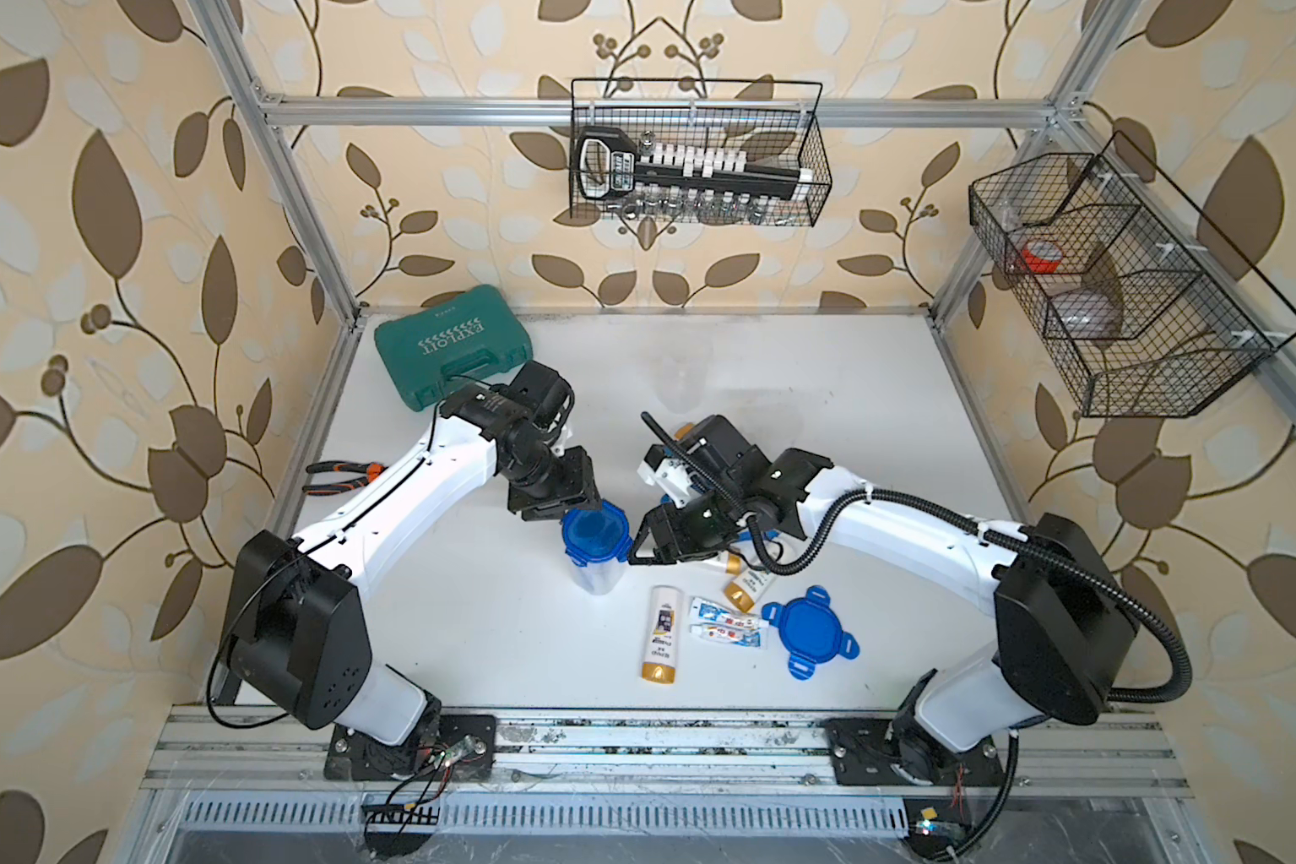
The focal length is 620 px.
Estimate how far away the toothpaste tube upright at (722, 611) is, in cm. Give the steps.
Endpoints: (687, 607), (757, 615)
Physical size ~ 9.7 cm
Apparent size = sqrt((757 - 687)**2 + (615 - 607)**2) = 70 px
Distance from the camera = focal length * physical size / apparent size = 620 * 9.7 / 70 = 85.9 cm
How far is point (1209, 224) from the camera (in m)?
0.682
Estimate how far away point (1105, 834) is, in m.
0.706
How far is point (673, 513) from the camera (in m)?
0.738
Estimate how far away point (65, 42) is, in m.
0.636
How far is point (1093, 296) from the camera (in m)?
0.799
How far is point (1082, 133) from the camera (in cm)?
88.6
